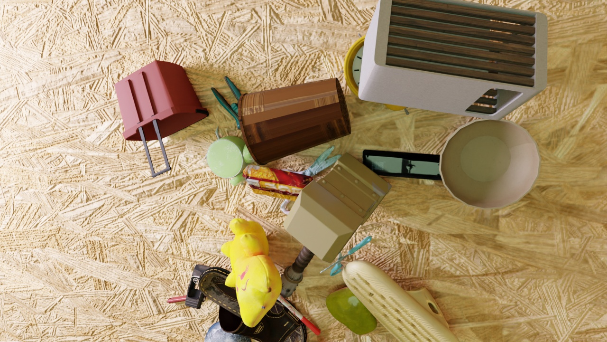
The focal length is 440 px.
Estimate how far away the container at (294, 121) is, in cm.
76.5
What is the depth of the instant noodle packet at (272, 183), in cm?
80.4
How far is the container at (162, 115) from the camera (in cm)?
83.9
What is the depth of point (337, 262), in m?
0.81
